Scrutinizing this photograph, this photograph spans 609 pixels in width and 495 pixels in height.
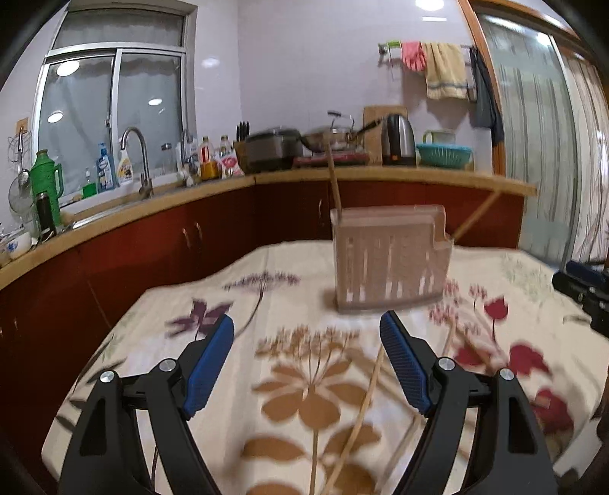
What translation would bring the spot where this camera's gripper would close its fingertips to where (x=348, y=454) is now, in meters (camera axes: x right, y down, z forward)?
(0.038, 0.143, 0.020)

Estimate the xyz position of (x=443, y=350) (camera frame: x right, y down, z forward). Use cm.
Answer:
(17.9, 12.3, 24.7)

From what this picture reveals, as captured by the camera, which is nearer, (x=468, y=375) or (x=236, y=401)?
(x=468, y=375)

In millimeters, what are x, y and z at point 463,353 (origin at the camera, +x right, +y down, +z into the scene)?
(204, 127, 233)

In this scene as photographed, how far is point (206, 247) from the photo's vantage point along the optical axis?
0.817 m

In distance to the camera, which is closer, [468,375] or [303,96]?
[468,375]

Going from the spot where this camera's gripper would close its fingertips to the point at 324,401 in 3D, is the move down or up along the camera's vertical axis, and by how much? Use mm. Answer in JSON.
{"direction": "down", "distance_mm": 118}

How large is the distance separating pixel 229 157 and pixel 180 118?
615 millimetres

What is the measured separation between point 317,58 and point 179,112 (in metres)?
1.007

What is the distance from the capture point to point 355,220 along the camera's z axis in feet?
0.951

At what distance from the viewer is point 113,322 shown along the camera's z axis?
0.508 meters

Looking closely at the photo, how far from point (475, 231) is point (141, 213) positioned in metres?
1.075

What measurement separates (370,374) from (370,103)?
136.6 centimetres

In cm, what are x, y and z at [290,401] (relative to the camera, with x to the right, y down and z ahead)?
(-1.7, 15.5, 21.4)

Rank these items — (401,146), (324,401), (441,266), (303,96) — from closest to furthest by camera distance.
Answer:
(324,401)
(441,266)
(401,146)
(303,96)

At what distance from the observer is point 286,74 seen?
124.3 centimetres

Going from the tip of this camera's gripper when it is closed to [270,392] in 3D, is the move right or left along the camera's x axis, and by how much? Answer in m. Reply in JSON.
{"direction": "left", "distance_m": 0.040}

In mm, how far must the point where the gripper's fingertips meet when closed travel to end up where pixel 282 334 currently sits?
207

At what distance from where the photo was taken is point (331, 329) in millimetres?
321

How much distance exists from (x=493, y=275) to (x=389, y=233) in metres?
0.324

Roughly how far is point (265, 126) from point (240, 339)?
158.8cm

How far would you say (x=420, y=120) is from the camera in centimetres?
100.8

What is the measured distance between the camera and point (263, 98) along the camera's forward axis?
4.578 feet

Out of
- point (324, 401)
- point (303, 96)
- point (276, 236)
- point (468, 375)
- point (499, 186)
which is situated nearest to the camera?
point (468, 375)

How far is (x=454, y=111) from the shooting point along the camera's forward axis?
884 millimetres

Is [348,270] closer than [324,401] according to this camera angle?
No

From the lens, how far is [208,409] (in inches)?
7.90
